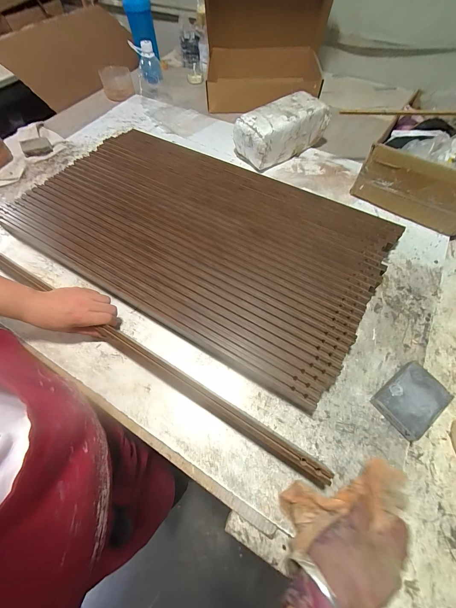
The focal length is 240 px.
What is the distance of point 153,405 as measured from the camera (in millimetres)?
373

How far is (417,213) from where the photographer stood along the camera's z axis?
0.54 meters

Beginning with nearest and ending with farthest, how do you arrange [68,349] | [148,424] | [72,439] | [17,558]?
[17,558], [72,439], [148,424], [68,349]

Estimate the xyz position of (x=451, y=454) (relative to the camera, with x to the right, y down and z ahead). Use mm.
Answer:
(333, 224, 357)

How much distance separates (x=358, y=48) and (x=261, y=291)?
1.08 m

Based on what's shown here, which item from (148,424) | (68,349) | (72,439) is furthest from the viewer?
(68,349)

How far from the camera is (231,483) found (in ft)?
1.07

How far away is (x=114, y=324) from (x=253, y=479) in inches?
12.37

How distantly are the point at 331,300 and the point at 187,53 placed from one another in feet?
4.10

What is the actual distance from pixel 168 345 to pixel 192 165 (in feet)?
1.50

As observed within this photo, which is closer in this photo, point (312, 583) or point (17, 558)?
point (17, 558)

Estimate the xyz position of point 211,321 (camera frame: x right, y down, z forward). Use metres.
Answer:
(-0.027, 0.029, 0.396)

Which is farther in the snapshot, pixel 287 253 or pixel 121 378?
pixel 287 253

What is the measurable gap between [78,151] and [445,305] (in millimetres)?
1049

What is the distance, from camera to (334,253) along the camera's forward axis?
0.46 metres

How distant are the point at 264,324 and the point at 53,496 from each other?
307 mm

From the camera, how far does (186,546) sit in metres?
0.97

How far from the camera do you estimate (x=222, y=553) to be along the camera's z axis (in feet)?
3.13

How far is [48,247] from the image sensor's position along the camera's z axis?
1.601 feet

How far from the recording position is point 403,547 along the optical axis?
23.8 cm

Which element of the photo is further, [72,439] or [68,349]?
[68,349]

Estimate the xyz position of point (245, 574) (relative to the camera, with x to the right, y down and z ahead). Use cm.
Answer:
(6.5, 102.1, 90.5)

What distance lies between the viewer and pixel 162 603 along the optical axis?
0.89 m
